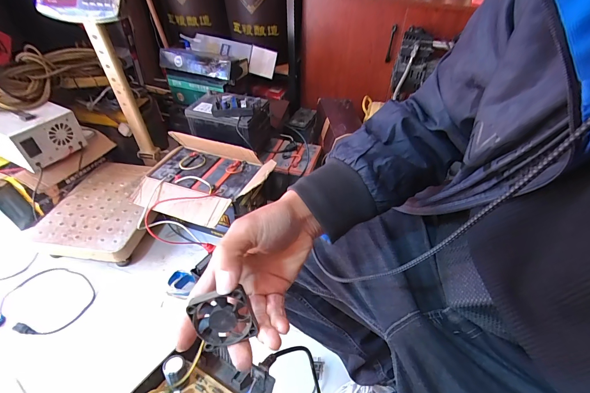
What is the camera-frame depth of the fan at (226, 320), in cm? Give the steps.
Edges: (193, 328), (252, 308)
Real size across the line of sight ≈ 5.4 cm
Apparent size = sqrt((252 - 193)^2 + (328 - 308)^2) = 62 px
Focal length ≈ 300 px
Depth = focal length * real size / apparent size = 300 * 5.4 / 62 = 26.1 cm
